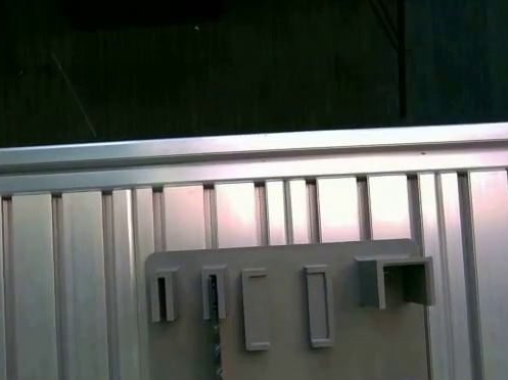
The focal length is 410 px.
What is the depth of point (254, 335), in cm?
29.3
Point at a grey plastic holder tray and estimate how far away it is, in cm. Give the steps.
Location: (268, 329)
Endpoints: (150, 374), (428, 359)
Size in the image = √((428 − 150)² + (374 − 359)²) = 278 px
Physical size ≈ 20.9 cm
Depth = focal length × physical size / size in the image = 410 × 20.9 / 278 = 30.8 cm
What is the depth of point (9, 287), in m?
0.31
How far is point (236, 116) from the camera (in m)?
1.09
